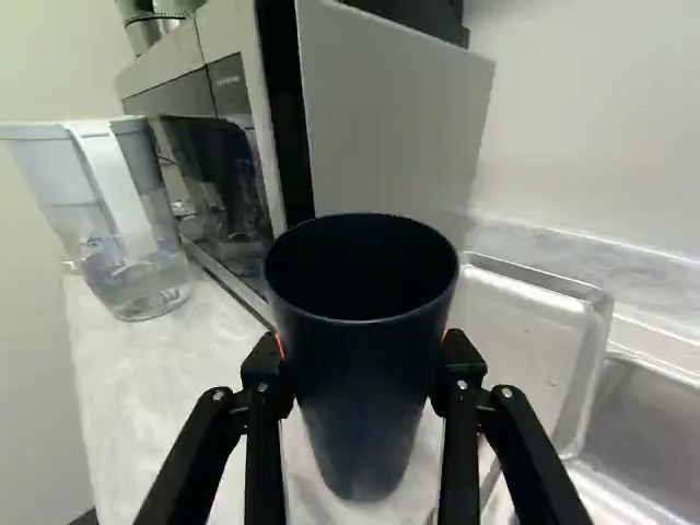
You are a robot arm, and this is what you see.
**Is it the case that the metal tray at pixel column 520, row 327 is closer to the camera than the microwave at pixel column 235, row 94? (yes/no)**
no

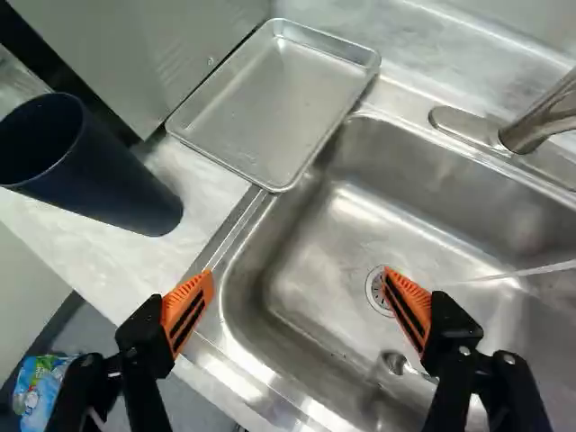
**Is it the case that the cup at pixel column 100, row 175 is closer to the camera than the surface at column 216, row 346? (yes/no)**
yes

